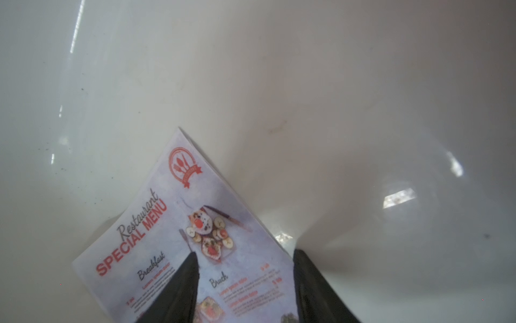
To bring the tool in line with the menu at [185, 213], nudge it left.
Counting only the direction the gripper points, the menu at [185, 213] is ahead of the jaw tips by 2.5 cm.
